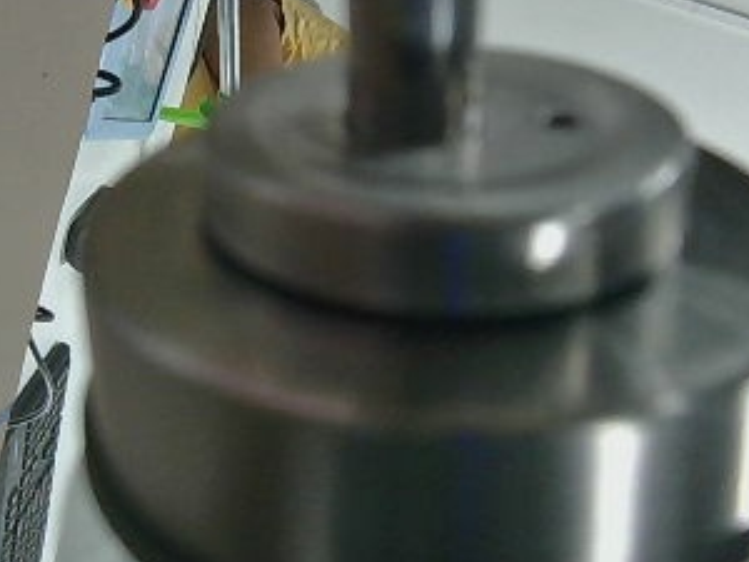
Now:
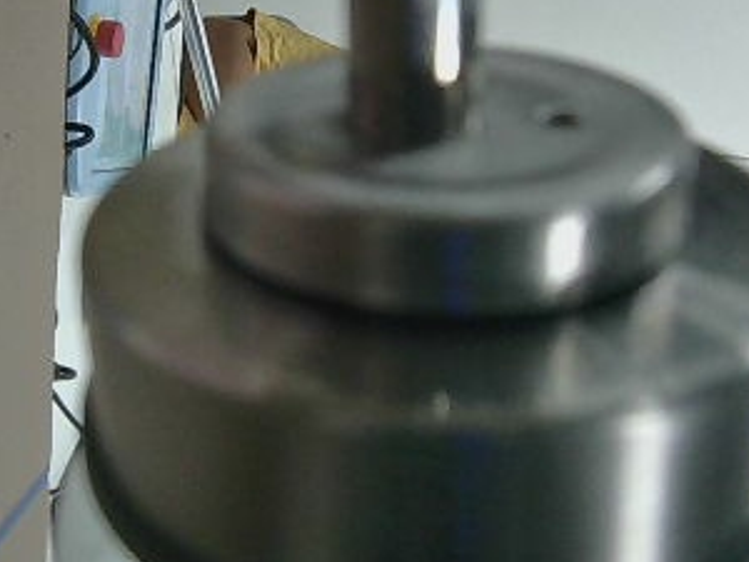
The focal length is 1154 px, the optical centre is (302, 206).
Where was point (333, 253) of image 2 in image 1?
moved
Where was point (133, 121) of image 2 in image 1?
[150, 73]
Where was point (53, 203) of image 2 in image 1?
[72, 146]
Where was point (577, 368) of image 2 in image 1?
moved
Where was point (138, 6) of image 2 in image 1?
out of view
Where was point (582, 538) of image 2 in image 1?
moved
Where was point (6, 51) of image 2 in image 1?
out of view
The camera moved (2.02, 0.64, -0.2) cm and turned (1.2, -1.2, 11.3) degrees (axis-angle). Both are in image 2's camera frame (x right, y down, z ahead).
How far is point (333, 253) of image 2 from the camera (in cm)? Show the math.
In image 1: it moved, so can't triangulate
Estimated depth: about 13.8 cm
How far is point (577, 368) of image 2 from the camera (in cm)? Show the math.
In image 1: it moved, so can't triangulate
Estimated depth: about 13.6 cm
